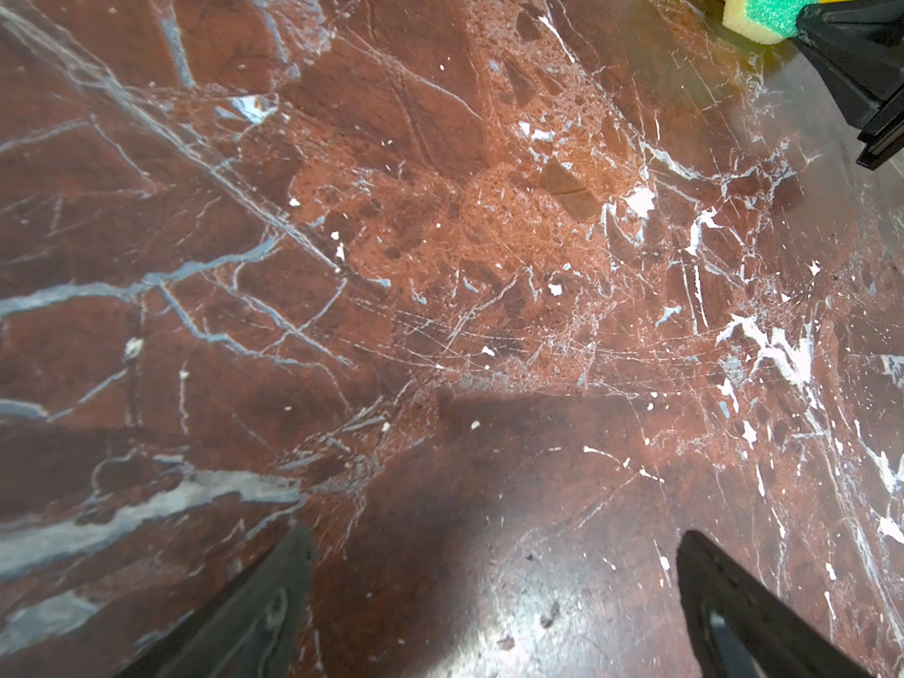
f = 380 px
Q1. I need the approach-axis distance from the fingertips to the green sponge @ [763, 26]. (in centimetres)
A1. 27.1 centimetres

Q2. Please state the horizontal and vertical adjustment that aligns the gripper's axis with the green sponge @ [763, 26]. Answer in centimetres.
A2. right by 19.4 centimetres, then up by 15.1 centimetres

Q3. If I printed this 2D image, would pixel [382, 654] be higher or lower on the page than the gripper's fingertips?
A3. lower

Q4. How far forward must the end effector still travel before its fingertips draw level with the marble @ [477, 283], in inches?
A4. 3.0 inches

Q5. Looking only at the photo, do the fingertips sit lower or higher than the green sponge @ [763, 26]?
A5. lower

